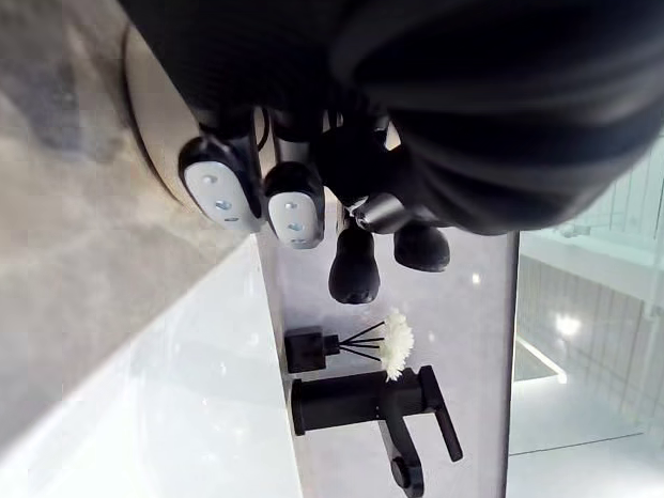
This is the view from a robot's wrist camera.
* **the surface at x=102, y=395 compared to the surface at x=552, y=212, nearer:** The surface at x=552, y=212
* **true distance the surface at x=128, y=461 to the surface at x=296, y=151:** 9.4 cm
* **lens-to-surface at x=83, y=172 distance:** 10.1 cm
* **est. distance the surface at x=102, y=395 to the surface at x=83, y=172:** 6.5 cm
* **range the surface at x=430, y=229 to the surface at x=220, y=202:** 6.9 cm
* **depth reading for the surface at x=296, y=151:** 9.8 cm
